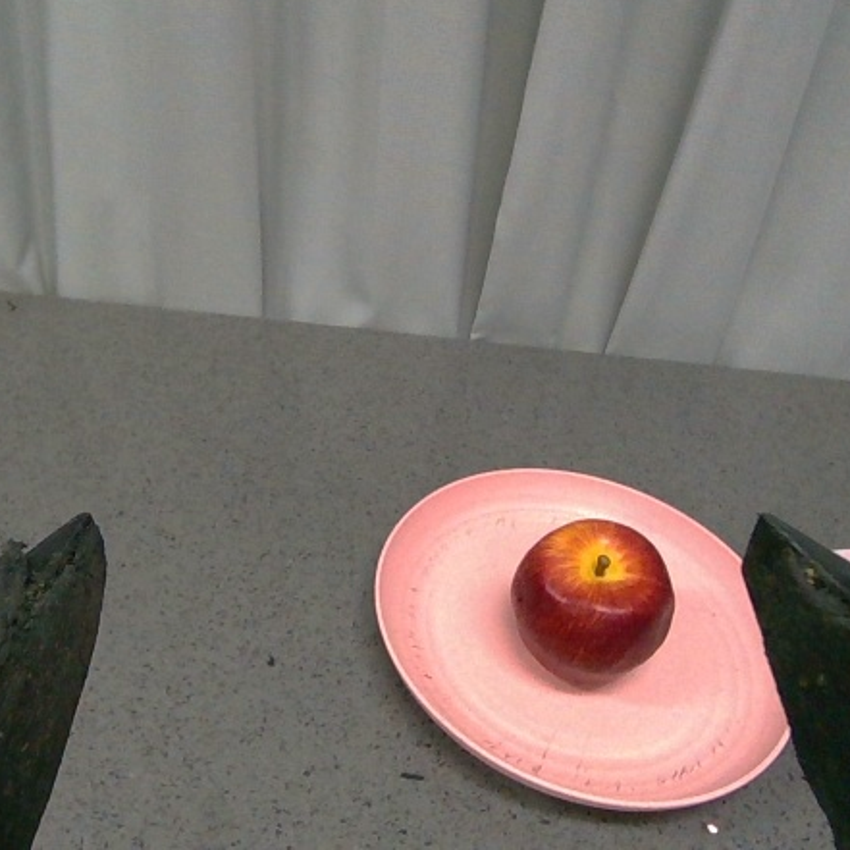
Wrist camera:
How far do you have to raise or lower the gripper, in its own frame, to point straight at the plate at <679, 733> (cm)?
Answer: 27.6 cm down
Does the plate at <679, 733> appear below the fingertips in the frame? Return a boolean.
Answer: true
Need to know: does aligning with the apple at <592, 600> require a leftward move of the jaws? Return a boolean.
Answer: false
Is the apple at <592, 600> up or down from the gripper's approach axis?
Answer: down
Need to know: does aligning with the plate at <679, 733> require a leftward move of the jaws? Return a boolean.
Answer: false
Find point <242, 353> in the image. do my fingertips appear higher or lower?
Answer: lower
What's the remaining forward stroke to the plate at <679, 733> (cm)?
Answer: 17.3 cm
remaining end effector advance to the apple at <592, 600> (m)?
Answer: 0.197 m
